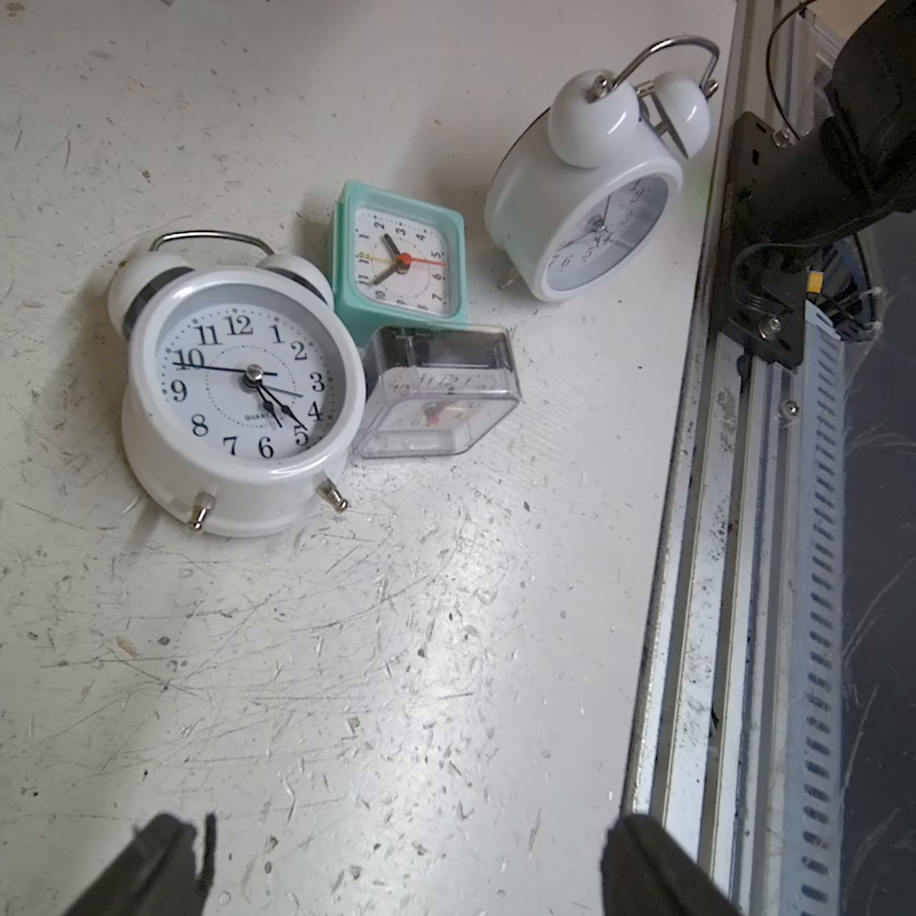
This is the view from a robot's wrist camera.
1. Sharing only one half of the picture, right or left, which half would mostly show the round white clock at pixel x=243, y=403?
Left.
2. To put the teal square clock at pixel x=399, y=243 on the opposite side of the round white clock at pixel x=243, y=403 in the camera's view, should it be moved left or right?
Left.
